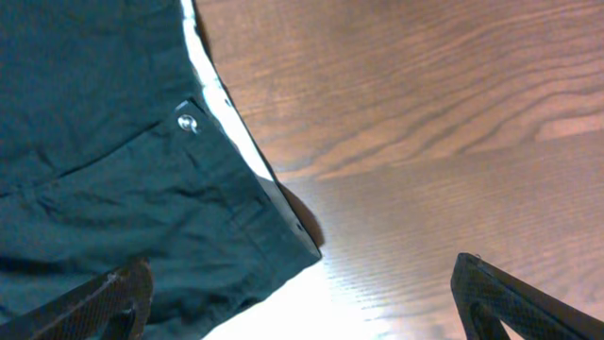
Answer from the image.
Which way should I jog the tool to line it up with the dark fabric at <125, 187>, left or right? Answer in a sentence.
To bring the tool in line with the dark fabric at <125, 187>, nudge it left.
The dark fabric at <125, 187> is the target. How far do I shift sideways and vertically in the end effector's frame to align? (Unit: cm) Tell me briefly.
You'd move 18.9 cm left and 8.3 cm down.
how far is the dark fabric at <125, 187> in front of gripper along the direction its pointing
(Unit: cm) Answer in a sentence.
Along where the gripper points, the separation between its tips and the dark fabric at <125, 187> is 21.6 cm.
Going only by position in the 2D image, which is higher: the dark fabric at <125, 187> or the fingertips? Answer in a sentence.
The dark fabric at <125, 187> is higher in the 2D image.
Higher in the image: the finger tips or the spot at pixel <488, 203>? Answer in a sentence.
The spot at pixel <488, 203> is higher in the image.
